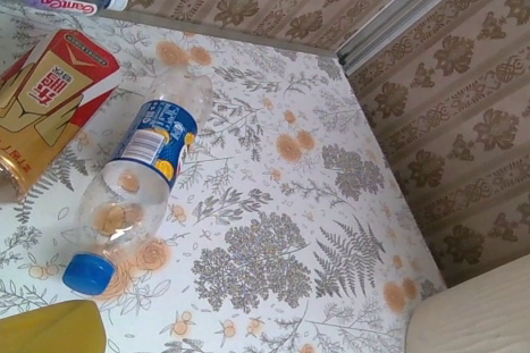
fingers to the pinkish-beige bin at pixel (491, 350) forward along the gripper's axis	250mm
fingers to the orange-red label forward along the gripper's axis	218mm
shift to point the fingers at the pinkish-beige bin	right 180mm / down 302mm
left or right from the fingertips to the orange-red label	left
